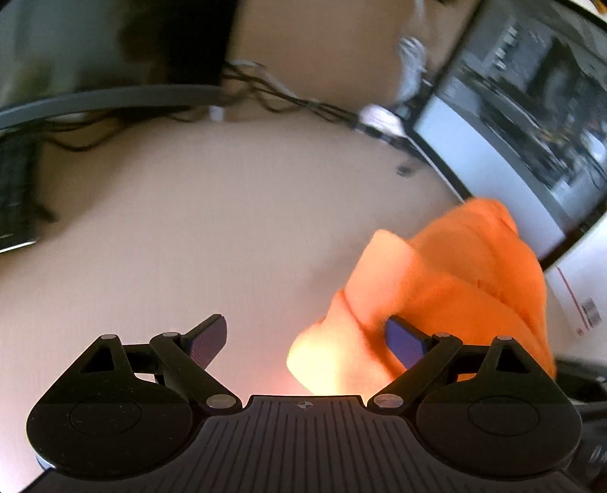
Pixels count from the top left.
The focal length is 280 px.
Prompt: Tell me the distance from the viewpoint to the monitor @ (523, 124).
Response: 30.5 centimeters

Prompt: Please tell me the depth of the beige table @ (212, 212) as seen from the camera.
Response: 25.5 centimeters

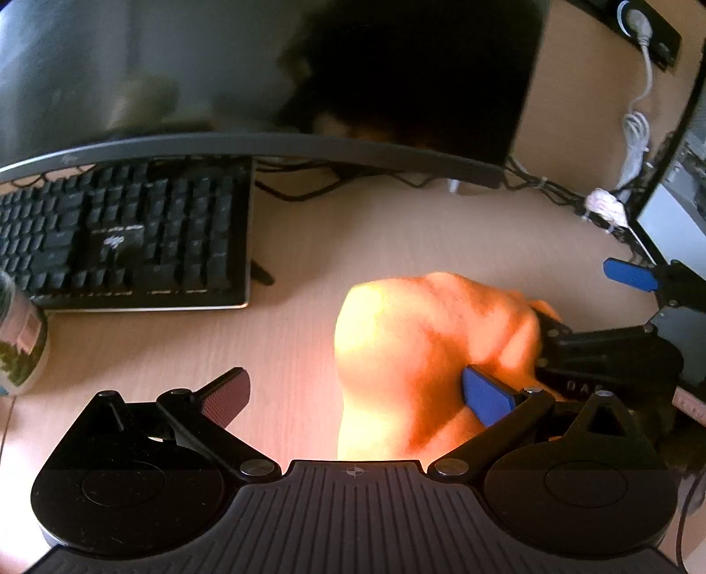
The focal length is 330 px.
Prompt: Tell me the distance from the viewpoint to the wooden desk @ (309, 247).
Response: 28.6 centimeters

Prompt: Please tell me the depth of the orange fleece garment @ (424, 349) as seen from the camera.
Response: 13.8 centimeters

